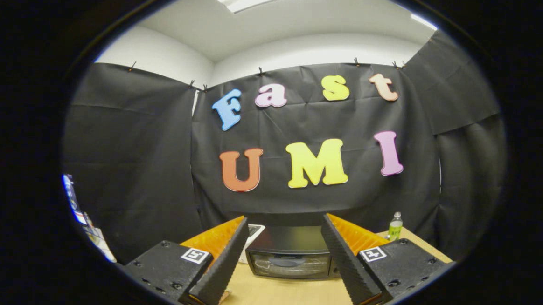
Q1. the bottle seen at (395, 226) or the toaster oven seen at (288, 258) nearer to camera
Answer in a sentence.
A1. Of the toaster oven seen at (288, 258) and the bottle seen at (395, 226), the one nearer the lens is the toaster oven.

Q2. From the viewpoint of this shot, is the point at (299, 224) under 63 in away?
A2. yep

Q3. From where the camera is, is the point at (232, 80) the more distant one compared to the point at (309, 80)?
A3. yep

Q4. Let me check the distance from the point at (247, 151) to the toaster oven seen at (288, 258). Answer in a sentence.
A4. The actual distance between the point at (247, 151) and the toaster oven seen at (288, 258) is close to 31.6 in.

Q5. How much distance separates the camera from the point at (282, 146)? Answer in a sentence.
A5. Relative to the camera, the point at (282, 146) sits at a depth of 38.2 in.

Q6. What's the distance from my viewpoint to the point at (358, 105)? Answer in a sentence.
A6. The point at (358, 105) sits 35.6 in from the camera.

Q7. Given 100 in, is the point at (247, 151) nearer the camera than that?
A7. yep

